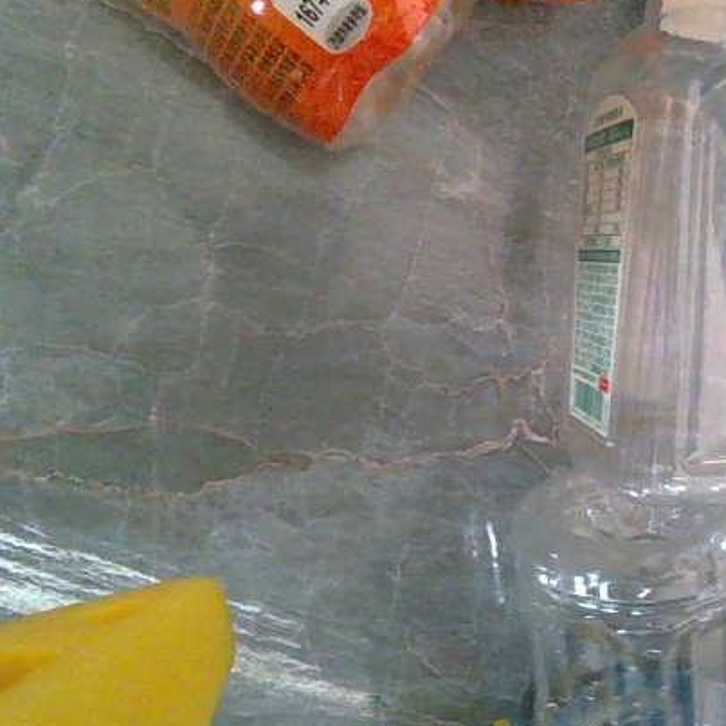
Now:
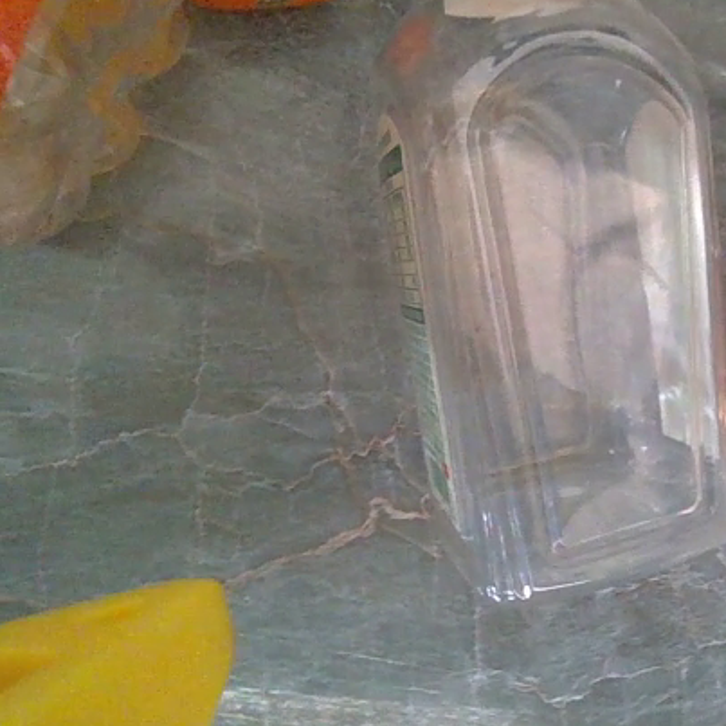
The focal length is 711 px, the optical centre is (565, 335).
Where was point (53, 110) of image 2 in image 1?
[430, 49]
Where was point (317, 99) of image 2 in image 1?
[540, 80]
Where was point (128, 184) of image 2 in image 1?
[387, 119]
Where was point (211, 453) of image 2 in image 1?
[402, 351]
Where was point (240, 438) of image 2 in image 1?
[426, 344]
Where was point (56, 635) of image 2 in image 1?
on the gripper
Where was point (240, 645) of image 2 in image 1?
[390, 518]
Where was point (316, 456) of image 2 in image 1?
[480, 372]
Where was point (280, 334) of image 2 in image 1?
[473, 264]
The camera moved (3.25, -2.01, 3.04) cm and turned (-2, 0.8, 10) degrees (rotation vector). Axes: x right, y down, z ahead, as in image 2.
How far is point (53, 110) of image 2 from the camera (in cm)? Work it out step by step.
Same point in image 1: (430, 49)
Lens distortion: too large to triangulate
Estimated depth ≈ 9.1 cm
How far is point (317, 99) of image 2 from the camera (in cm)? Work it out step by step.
Same point in image 1: (540, 80)
Lens distortion: small
Corrected for the turn = (540, 80) rotated by (2, -0.8, -10) degrees = (483, 61)
Disparity in x = 483 - 317 = 166 px
Pixels from centre = 483 - 565 = -82 px
Depth = (focal length · move right - pixels from centre · move ahead) / disparity = (711 · 3.25 - (-82) · 3.04) / 166 = (2310.75 - (-249.28)) / 166 = 2560.03 / 166 = 15.4 cm
